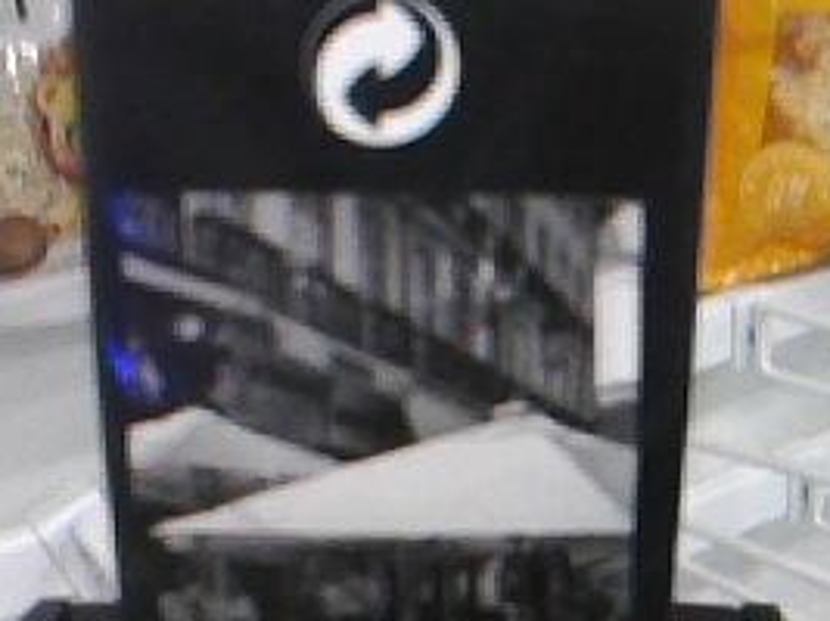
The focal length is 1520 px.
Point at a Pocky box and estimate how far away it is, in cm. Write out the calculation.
Position in the image: (393, 32)
Opposite edges: (107, 453), (679, 453)
Size in the image = 679 - 107 = 572 px
Actual size: about 3.1 cm
Distance from the camera = focal length * actual size / size in the image = 1520 * 3.1 / 572 = 8.2 cm
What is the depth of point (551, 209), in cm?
7.7
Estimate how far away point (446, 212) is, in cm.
7.7
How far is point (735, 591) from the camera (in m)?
0.764
